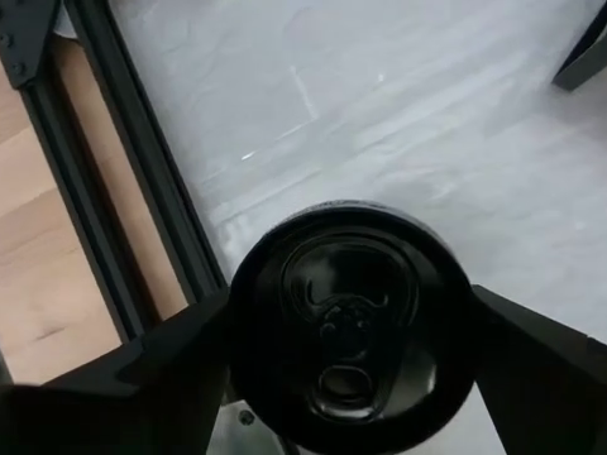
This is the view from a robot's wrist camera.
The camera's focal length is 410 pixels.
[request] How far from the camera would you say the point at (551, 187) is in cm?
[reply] 21.8 cm
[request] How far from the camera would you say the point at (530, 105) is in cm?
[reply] 21.7 cm
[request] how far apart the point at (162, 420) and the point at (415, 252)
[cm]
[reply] 6.3 cm
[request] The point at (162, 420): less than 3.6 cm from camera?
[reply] nope
